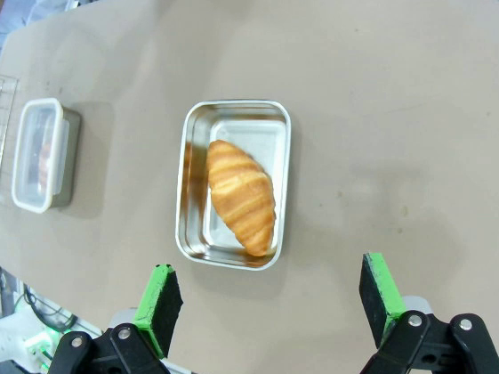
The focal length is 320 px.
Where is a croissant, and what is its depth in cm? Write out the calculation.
Location: (240, 185)
Edges: (235, 146), (249, 252)
Size in pixels = sqrt((249 - 235)^2 + (252 - 146)^2) = 107 px
True size: about 12.5 cm
Distance from the camera = focal length * true size / size in pixels = 320 * 12.5 / 107 = 37.4 cm
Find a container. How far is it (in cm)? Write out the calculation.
Location: (256, 126)
Edges: (226, 266), (238, 101)
Size in pixels = sqrt((238 - 226)^2 + (266 - 101)^2) = 165 px
True size: about 19.0 cm
Distance from the camera = focal length * true size / size in pixels = 320 * 19.0 / 165 = 36.8 cm
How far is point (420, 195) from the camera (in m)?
0.340
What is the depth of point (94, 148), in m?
0.472
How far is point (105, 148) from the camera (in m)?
0.465
